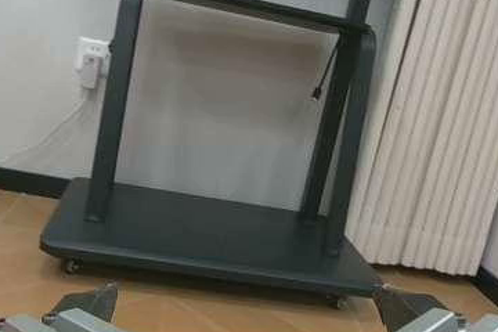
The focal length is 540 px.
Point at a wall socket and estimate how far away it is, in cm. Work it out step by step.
Pixel: (93, 53)
Edges: (91, 39), (91, 89)
Size in the image = 89 − 39 = 50 px
Real size ≈ 12.6 cm
Distance = focal length × real size / size in the image = 540 × 12.6 / 50 = 136.1 cm
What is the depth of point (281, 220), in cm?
136.7
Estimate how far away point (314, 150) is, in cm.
138.1
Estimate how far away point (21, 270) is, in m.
1.041
